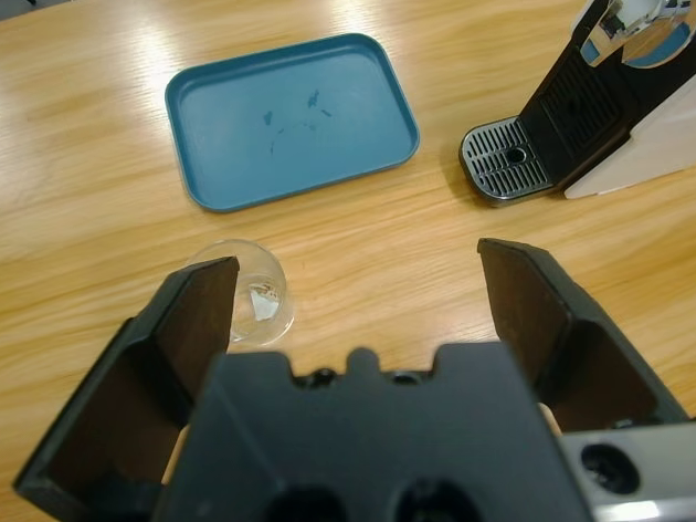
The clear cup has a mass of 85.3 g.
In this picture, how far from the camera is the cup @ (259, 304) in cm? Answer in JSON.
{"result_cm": 29.4}

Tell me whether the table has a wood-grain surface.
Yes, the table has a light wood-grain surface.

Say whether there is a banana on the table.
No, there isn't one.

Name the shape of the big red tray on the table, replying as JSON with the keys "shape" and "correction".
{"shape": "rectangular with rounded corners", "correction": "The tray is blue, not red."}

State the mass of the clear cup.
The clear cup has a mass of 85.3 g.

